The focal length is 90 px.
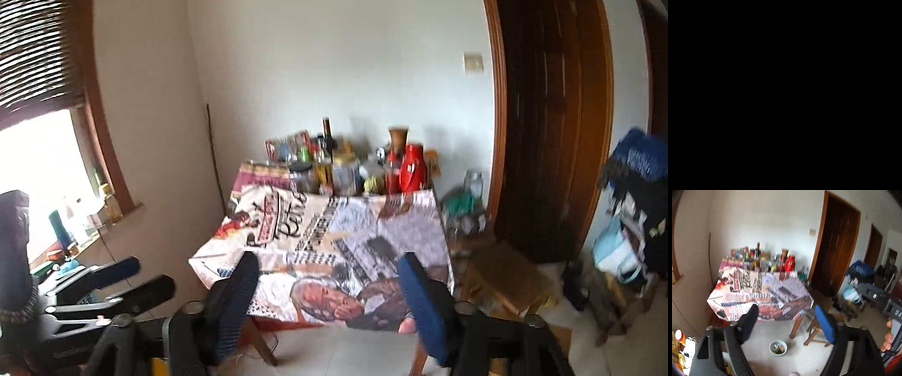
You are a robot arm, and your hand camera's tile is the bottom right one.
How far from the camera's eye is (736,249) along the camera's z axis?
1.01 metres

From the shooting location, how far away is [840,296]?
6.171 ft

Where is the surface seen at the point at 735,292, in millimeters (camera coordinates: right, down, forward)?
(-384, 73, 608)

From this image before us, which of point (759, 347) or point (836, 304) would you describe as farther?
point (836, 304)

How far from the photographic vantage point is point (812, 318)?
4.396 ft

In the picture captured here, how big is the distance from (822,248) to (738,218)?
6.499 ft

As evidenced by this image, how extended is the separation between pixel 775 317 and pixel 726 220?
1274 millimetres

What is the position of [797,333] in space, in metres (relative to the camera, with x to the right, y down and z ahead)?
(0.147, 0.706, 1.147)

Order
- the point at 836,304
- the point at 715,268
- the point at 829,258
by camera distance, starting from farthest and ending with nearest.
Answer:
the point at 829,258, the point at 836,304, the point at 715,268

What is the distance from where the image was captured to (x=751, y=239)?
3.314 feet

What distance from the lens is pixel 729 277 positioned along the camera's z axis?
0.72 metres

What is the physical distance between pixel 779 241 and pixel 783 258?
33.1 centimetres

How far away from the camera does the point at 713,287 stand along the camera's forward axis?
3.628ft

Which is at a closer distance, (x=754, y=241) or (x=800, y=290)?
(x=800, y=290)

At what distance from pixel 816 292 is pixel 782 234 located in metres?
0.91

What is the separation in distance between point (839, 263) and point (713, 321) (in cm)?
245.9

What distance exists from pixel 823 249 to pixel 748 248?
179.1cm

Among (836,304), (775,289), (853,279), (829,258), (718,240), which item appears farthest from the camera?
(829,258)

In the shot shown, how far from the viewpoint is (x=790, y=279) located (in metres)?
0.89

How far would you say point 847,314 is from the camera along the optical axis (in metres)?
1.46

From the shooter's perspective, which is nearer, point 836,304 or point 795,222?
point 795,222

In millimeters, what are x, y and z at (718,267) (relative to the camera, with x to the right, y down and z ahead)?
(-990, -217, 1056)

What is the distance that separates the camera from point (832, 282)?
1972 mm
